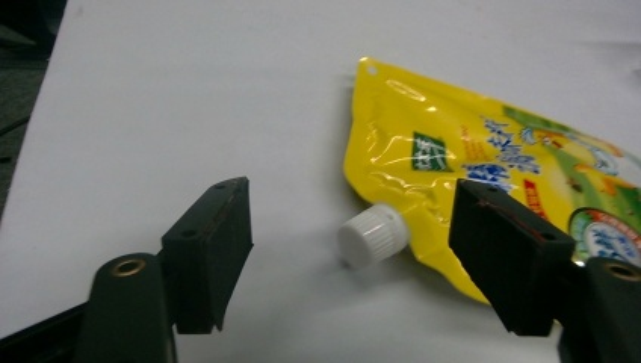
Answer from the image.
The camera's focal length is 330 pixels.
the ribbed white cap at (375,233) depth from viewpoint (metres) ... 0.129
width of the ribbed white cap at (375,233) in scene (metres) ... 0.020
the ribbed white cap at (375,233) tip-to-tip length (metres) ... 0.029
